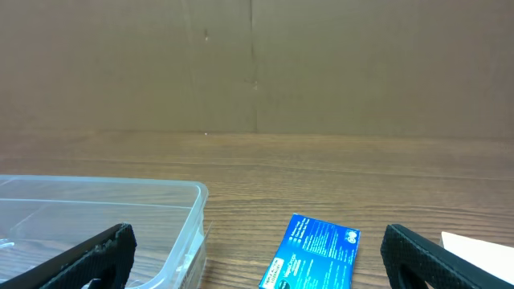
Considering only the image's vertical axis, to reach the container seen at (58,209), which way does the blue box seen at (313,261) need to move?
Up
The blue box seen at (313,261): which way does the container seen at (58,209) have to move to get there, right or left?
Right
